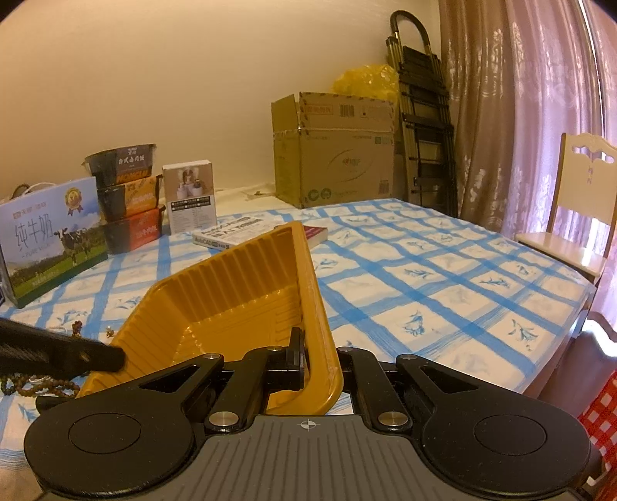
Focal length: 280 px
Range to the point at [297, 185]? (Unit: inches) 37.1
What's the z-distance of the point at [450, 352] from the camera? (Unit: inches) 11.2
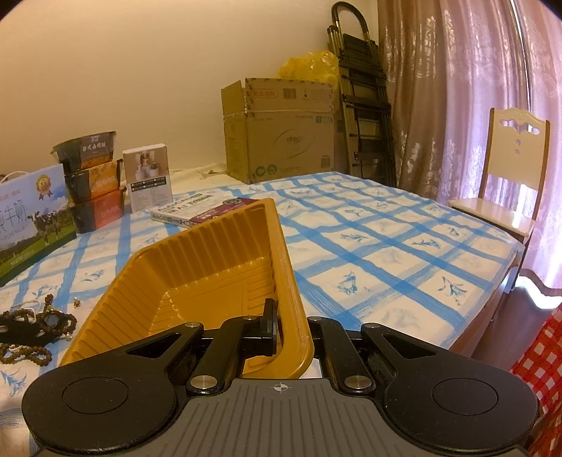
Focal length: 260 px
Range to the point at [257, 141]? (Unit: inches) 35.1
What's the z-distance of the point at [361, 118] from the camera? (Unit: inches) 59.7
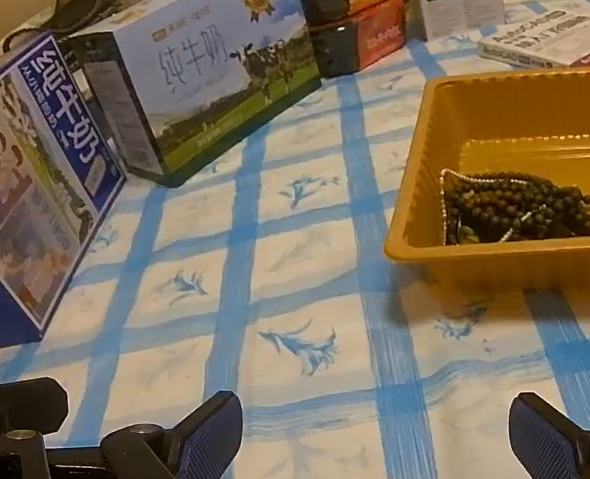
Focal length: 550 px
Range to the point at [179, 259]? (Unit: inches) 20.4
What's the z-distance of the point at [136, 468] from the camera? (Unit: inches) 3.1
